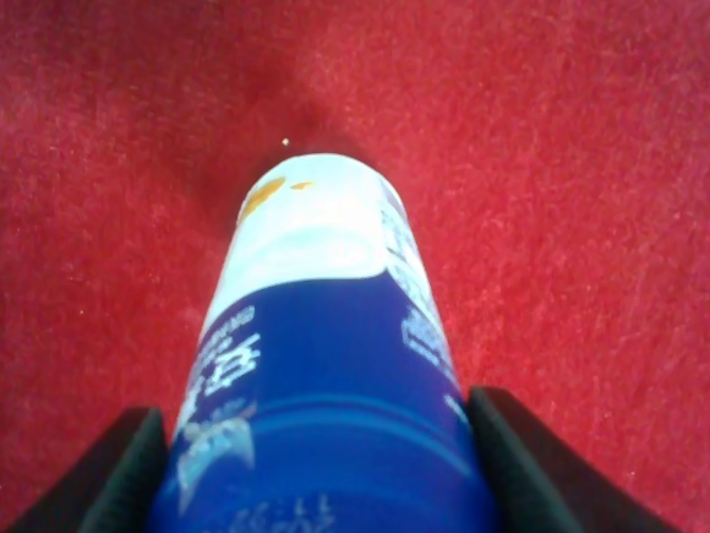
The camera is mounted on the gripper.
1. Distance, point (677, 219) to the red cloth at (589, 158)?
3.5 cm
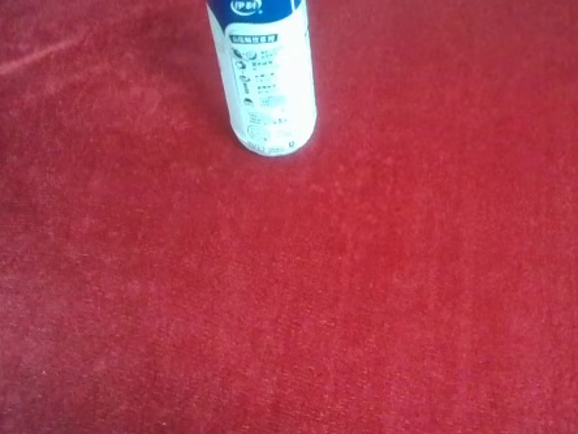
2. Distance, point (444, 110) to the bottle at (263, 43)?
13.8 cm
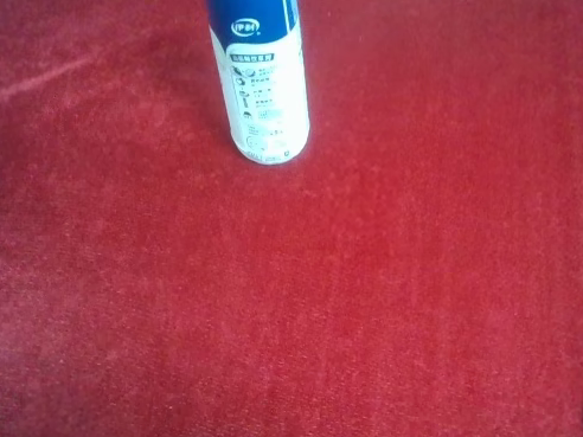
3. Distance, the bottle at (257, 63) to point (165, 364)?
17.0 cm
